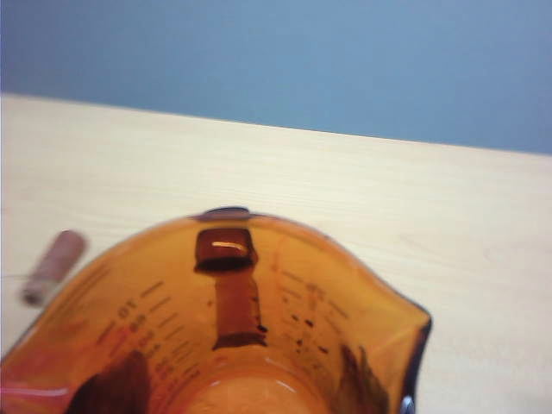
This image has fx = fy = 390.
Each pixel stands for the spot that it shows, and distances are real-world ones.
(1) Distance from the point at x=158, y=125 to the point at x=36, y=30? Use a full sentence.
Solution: The segment joining the point at x=36, y=30 and the point at x=158, y=125 has a length of 7.8 in.
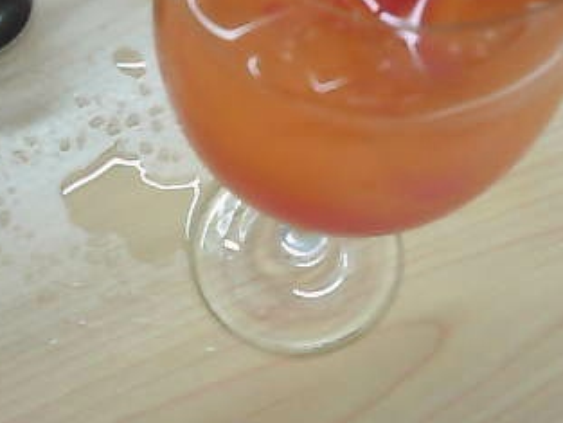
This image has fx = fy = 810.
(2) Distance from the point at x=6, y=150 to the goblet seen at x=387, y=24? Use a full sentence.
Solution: The segment joining the goblet seen at x=387, y=24 and the point at x=6, y=150 has a length of 8.6 in.
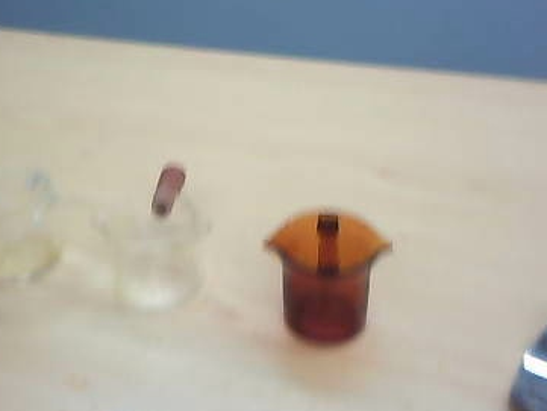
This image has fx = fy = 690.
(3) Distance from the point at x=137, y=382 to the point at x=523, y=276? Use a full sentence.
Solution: The segment joining the point at x=523, y=276 and the point at x=137, y=382 has a length of 9.9 in.
